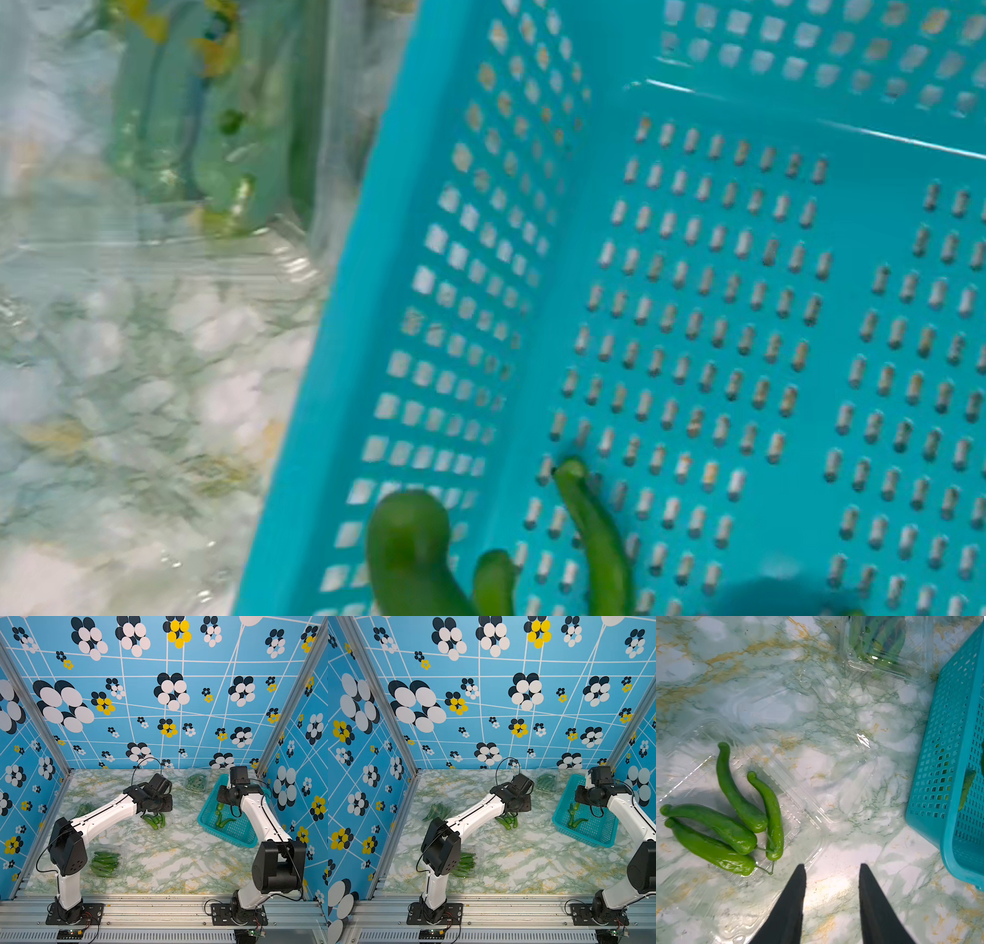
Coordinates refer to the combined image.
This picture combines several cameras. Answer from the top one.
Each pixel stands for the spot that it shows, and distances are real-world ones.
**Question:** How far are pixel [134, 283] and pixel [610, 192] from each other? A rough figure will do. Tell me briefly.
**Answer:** roughly 19 cm

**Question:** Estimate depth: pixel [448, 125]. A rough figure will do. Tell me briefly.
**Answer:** Estimated at 19 cm.

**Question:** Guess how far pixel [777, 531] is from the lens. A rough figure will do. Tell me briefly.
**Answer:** 24 cm from the camera.

